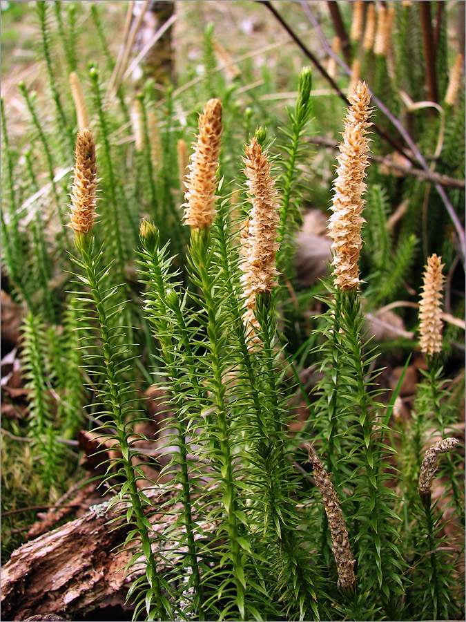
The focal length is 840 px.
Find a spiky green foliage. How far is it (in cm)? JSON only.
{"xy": [290, 166], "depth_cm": 16.6}
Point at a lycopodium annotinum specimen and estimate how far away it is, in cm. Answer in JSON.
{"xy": [349, 190], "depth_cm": 13.3}
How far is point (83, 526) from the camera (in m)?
0.166
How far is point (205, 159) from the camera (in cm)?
12.1
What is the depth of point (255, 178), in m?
0.132
